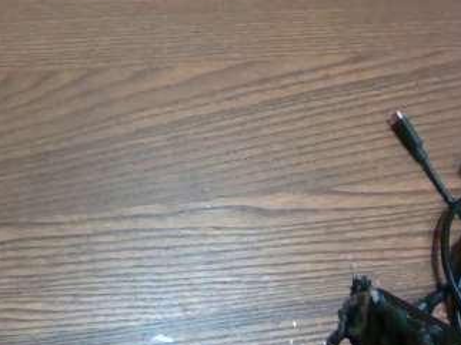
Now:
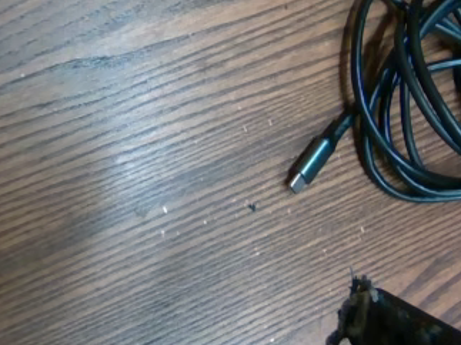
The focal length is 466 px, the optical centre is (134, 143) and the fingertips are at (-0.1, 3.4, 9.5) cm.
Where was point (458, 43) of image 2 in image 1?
out of view
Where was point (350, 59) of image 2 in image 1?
[440, 253]
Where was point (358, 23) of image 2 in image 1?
[444, 230]
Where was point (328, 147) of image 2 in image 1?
[427, 308]
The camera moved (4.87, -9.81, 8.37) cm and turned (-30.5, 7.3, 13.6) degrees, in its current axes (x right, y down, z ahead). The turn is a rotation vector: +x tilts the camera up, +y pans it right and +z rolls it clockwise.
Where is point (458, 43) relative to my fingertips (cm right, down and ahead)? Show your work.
Match in image 1: out of view, so can't triangulate
Depth by eye ~ 22.2 cm
Right of the camera ~ 15.7 cm
Down from the camera ~ -4.8 cm
Offset = (right, down, depth) - fingertips = (15.7, -4.8, 22.2) - (-0.1, 3.4, 9.5) = (15.8, -8.2, 12.7) cm
Is that point where the fingertips would close? no
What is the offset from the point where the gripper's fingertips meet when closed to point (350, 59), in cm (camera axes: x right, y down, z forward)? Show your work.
Match in image 1: (440, 253)
Lens distortion: small
With the camera's turn undone = (440, 253) rotated by (30.5, -7.3, -13.6) degrees = (362, -67)
Parallax in y = -67 - 59 = -126 px
Pixels from centre = -67 - 143 = -210 px
Depth = (focal length * move down - pixels from centre * move ahead) / parallax = (466 * (-9.81) - (-210) * 8.37) / (-126) = (-4571.46 - (-1757.7)) / (-126) = -2813.76 / (-126) = 22.3 cm
Right of the camera = (x - centre x) * depth / focal length = (350 - 134) * 22.3 / 466 = 10.3 cm
Down from the camera = (y - centre y) * depth / focal length = (59 - 143) * 22.3 / 466 = -4.0 cm
Offset = (right, down, depth) - fingertips = (10.3, -4.0, 22.3) - (-0.1, 3.4, 9.5) = (10.4, -7.4, 12.8) cm
Is that point where the fingertips would close? no
